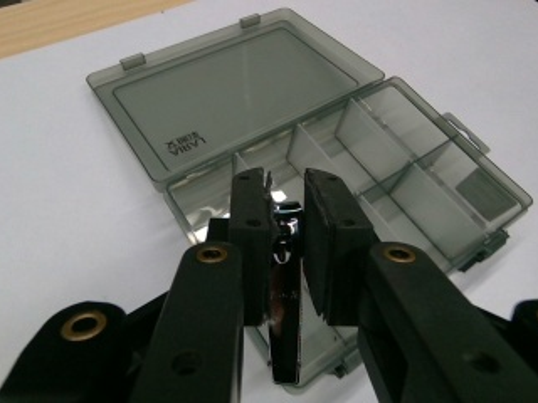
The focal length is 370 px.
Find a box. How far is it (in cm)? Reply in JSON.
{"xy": [254, 96], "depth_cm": 29.8}
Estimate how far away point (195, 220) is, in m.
0.24
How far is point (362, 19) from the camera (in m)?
0.37
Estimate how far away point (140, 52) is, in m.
0.31
